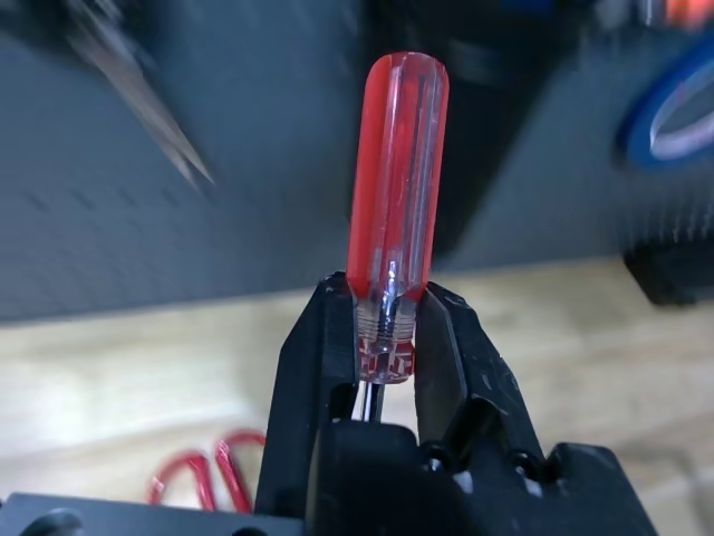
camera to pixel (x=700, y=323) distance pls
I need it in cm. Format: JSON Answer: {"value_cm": 49.2}
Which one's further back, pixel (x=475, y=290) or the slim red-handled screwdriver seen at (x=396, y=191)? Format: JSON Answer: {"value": "pixel (x=475, y=290)"}
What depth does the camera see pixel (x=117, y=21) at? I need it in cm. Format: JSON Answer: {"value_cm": 17.7}
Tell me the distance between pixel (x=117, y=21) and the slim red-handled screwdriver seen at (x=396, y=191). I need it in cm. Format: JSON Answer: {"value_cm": 14.4}
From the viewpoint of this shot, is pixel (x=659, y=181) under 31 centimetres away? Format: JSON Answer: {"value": false}
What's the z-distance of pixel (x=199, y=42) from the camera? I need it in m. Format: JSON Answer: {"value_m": 0.195}
